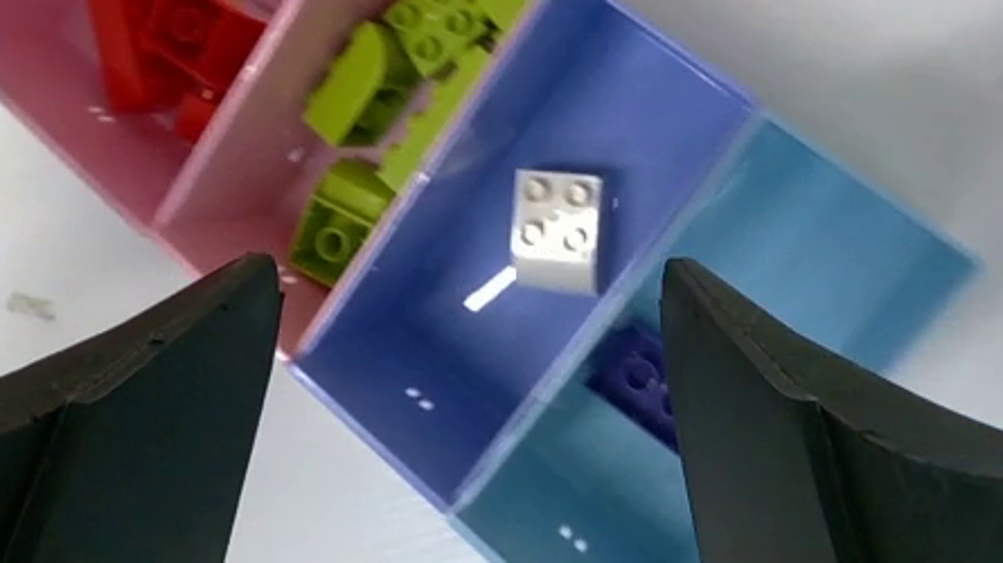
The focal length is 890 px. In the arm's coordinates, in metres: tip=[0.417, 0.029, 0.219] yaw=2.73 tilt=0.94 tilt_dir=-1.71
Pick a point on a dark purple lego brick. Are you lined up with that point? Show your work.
Dark purple lego brick: at (627, 374)
Going straight down, the gripper lands at: (671, 227)
Offset right in the picture ~ -0.014 m
Offset up in the picture ~ -0.055 m
Picture right, in the arm's axes = (cos(yaw), sin(yaw)) = (cos(2.73), sin(2.73)) = (-0.916, 0.400)
Picture up, in the arm's axes = (-sin(yaw), cos(yaw)) = (-0.400, -0.916)
Move = offset right * picture right + offset up * picture up = -0.014 * (-0.916, 0.400) + (-0.055) * (-0.400, -0.916) = (0.035, 0.045) m
Goal = tip + move = (0.417, 0.029) + (0.035, 0.045) = (0.452, 0.074) m
Distance to move = sqrt(0.035**2 + 0.045**2) = 0.057 m
Lined up (within 0.02 m)? 0.057 >= 0.02, so no
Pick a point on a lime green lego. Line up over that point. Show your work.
Lime green lego: at (438, 23)
Going straight down, the gripper lands at: (671, 227)
Offset right in the picture ~ -0.084 m
Offset up in the picture ~ 0.078 m
Picture right, in the arm's axes = (cos(yaw), sin(yaw)) = (cos(2.73), sin(2.73)) = (-0.916, 0.400)
Picture up, in the arm's axes = (-sin(yaw), cos(yaw)) = (-0.400, -0.916)
Move = offset right * picture right + offset up * picture up = -0.084 * (-0.916, 0.400) + 0.078 * (-0.400, -0.916) = (0.046, -0.105) m
Goal = tip + move = (0.417, 0.029) + (0.046, -0.105) = (0.463, -0.076) m
Distance to move = sqrt(0.046**2 + (-0.105)**2) = 0.115 m
Lined up to begin with (within 0.02 m)? 0.115 >= 0.02, so no
